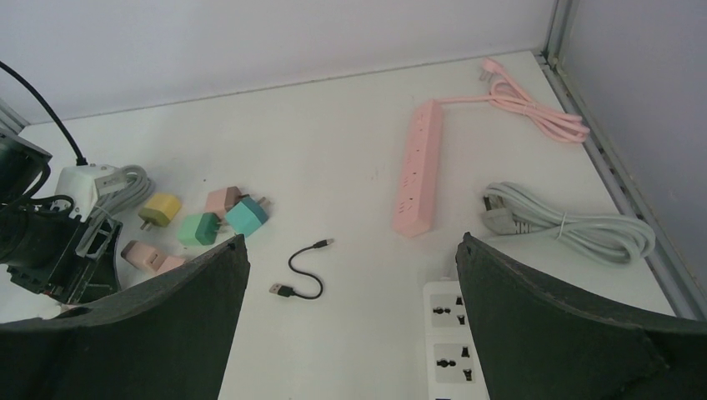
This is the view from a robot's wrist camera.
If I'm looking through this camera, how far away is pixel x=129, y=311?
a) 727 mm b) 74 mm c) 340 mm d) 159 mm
b
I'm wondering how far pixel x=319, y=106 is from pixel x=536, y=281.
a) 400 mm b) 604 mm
b
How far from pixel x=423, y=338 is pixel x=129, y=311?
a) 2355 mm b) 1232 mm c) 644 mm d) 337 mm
d
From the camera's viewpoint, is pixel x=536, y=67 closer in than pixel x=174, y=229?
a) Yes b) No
b
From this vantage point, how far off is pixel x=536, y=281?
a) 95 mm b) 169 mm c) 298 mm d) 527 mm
a
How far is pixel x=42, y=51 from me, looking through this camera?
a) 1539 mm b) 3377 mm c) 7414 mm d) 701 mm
d
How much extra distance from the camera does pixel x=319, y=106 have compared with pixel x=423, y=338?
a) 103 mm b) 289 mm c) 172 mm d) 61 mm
b
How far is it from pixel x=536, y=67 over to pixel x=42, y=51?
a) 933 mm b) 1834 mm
a
